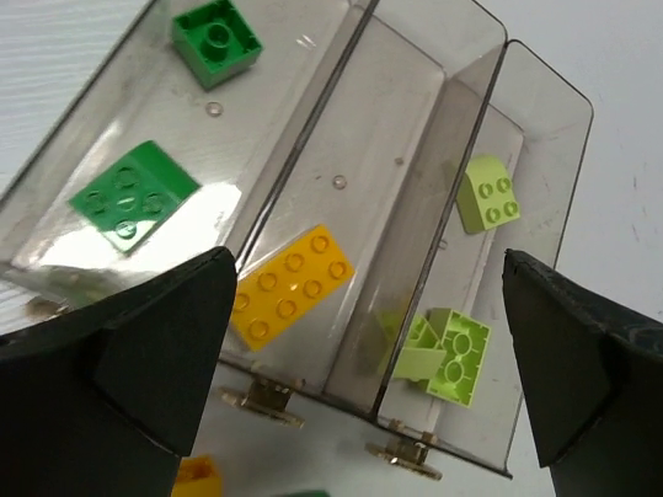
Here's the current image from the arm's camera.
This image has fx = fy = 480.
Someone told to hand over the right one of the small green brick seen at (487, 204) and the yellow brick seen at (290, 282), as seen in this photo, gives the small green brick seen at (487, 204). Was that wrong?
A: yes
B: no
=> B
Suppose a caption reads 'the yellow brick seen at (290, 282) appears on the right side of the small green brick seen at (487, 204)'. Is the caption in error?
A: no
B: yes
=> B
